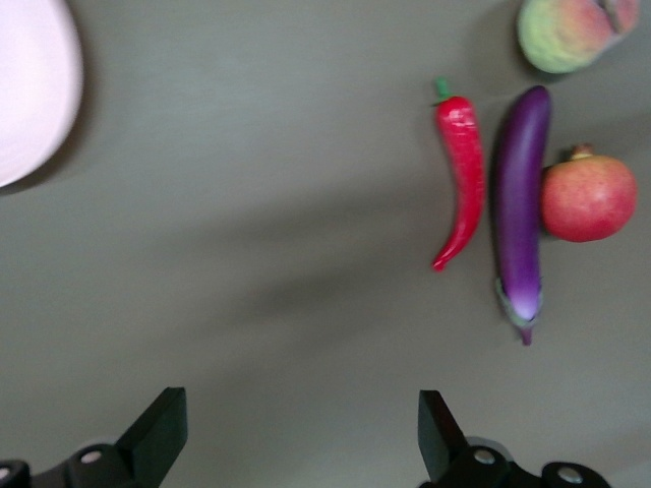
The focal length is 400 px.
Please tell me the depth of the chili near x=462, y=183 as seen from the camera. 36.4 centimetres
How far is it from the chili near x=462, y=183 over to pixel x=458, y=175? 0.9 centimetres
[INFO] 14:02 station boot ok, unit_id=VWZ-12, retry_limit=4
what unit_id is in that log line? The unit_id is VWZ-12.
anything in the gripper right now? No, it's empty.
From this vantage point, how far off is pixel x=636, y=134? 39.3 centimetres
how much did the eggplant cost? Can't tell from the photo.
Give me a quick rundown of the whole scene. A plain grey surface seen from above, with a red chili, a purple eggplant, a round red pomegranate-like fruit and a partly cut-off green and pink fruit on the right. A pale pinkish-white round item, maybe a plate, pokes in at the top left. Two black gripper fingers show along the bottom edge.
